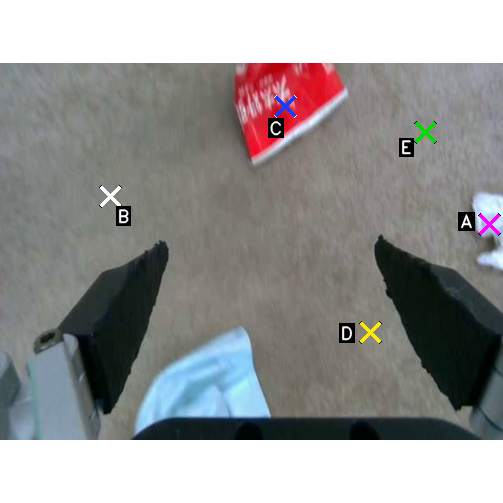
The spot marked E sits 37.7 cm from the camera.
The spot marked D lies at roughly 28.6 cm from the camera.
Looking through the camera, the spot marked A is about 32.8 cm away.
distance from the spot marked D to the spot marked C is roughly 22.7 cm
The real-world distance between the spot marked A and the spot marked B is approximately 46.4 cm.
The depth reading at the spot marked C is 32.0 cm.
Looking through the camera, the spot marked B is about 28.1 cm away.
